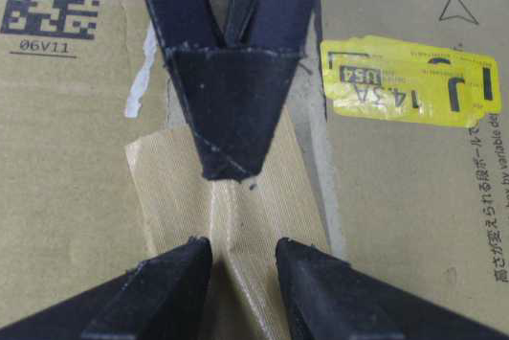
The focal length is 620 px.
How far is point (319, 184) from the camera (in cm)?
18.7
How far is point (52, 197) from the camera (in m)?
0.179
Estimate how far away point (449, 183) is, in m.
0.196
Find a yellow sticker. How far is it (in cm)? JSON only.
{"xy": [380, 79], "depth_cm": 20.8}
